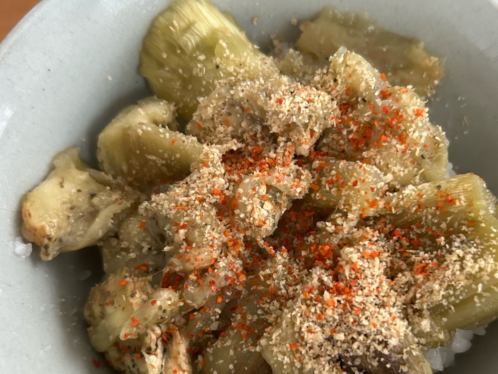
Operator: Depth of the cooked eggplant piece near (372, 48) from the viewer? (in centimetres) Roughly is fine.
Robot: 20cm.
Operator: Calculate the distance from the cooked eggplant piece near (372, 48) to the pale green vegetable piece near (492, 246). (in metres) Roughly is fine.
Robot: 0.07m.
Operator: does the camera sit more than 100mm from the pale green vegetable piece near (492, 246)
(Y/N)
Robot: Y.
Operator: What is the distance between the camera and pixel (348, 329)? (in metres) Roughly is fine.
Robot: 0.16m.
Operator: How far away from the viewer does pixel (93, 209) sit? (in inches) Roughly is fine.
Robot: 7in.
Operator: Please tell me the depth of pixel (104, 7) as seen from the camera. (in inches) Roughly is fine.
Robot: 7in.
